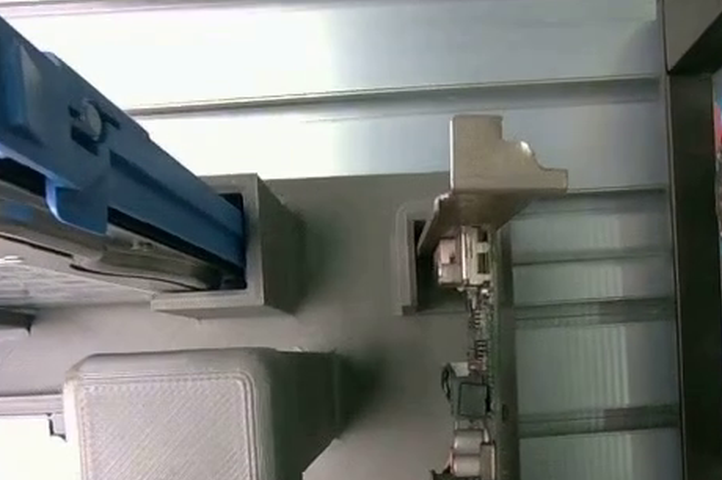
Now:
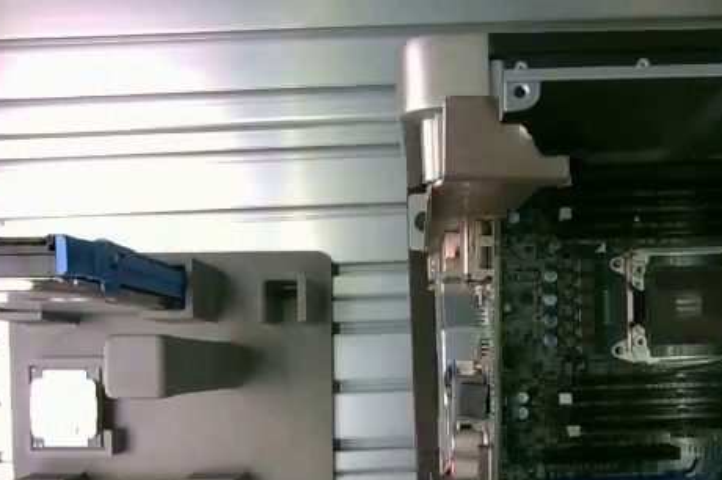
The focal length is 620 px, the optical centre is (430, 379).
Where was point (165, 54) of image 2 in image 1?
out of view
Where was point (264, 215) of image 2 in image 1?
[377, 110]
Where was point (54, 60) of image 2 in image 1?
out of view
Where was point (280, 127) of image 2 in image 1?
out of view
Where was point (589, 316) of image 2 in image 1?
out of view
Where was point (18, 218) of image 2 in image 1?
out of view
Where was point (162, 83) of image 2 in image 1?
out of view
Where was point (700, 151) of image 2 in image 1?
out of view
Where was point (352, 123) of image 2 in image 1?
out of view
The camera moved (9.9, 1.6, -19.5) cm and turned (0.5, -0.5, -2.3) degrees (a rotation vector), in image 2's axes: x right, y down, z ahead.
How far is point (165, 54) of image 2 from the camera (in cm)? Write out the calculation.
Same point in image 1: out of view, so can't triangulate
Estimated depth ≈ 41.1 cm
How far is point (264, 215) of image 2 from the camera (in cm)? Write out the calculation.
Same point in image 1: (377, 110)
Lens distortion: small
Corrected for the turn = (377, 110) rotated by (-0.5, 0.5, 2.3) degrees = (393, 115)
Parallax in x = 393 - 264 = 129 px
Pixels from centre = 393 - 430 = -37 px
Depth = (focal length · move right - pixels from centre · move ahead) / parallax = (620 · 9.9 - (-37) · (-19.5)) / 129 = (6138 - 721.5) / 129 = 5416.5 / 129 = 42.0 cm
